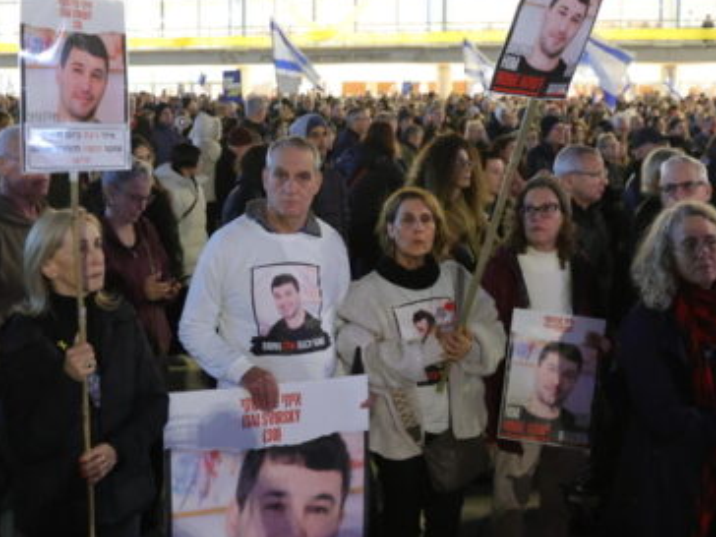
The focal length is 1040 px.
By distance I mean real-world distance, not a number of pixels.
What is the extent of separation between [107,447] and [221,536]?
0.57 metres

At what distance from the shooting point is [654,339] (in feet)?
12.6

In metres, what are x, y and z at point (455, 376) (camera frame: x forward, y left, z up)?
(4.30, -0.40, -0.45)

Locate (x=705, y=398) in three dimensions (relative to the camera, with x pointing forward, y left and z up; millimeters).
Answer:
(3789, -1268, -474)

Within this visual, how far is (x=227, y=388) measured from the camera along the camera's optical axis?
13.2ft

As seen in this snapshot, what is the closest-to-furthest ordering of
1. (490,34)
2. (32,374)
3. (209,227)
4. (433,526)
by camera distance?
(32,374) < (433,526) < (209,227) < (490,34)

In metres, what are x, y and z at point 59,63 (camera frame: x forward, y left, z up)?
(3.85, 1.10, 0.76)

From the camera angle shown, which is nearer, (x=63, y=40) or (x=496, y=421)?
(x=63, y=40)

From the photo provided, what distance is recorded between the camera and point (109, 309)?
387 cm

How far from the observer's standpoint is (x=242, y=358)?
4050 millimetres

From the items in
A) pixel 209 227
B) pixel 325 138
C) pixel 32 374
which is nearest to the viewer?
pixel 32 374

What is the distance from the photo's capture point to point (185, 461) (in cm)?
391

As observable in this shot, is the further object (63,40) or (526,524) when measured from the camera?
(526,524)

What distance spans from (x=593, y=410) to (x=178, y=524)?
6.12ft

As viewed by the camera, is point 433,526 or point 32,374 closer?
point 32,374

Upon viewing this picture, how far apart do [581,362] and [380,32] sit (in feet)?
136

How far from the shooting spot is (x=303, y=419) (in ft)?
13.2

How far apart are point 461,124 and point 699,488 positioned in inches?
481

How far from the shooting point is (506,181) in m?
4.01

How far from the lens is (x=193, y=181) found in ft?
25.5

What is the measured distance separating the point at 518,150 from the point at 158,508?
10.1ft

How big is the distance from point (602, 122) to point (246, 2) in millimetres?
32610

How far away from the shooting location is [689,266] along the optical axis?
3.88 metres
